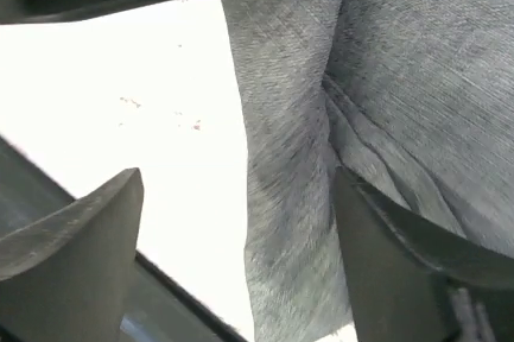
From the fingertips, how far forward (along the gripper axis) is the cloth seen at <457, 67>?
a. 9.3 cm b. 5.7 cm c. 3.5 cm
c
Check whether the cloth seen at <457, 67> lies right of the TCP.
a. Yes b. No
a
